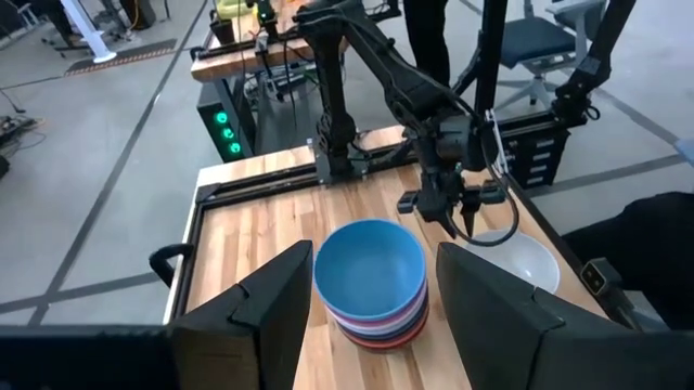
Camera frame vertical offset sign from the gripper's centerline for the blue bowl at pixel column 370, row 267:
Down.
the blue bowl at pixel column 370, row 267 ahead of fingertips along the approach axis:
36.6cm.
